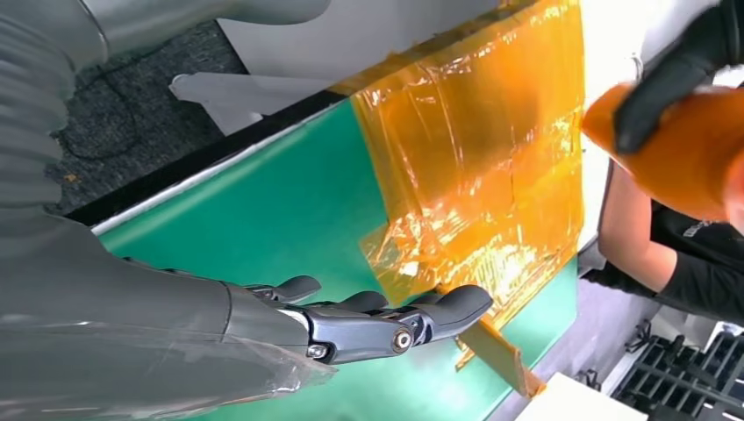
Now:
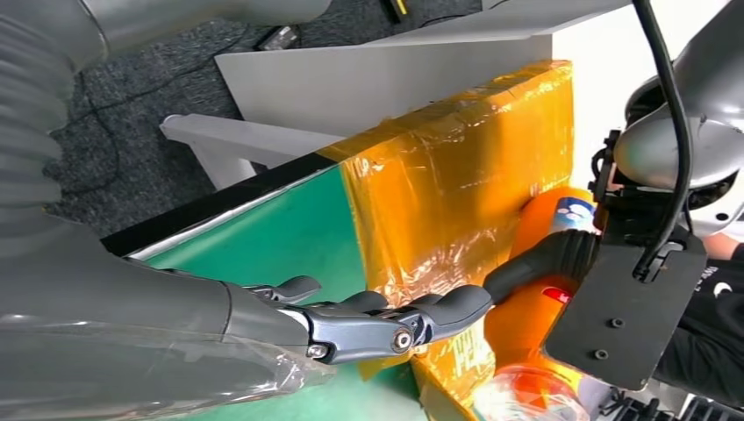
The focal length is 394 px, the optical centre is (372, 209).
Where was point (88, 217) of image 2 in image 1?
[117, 182]
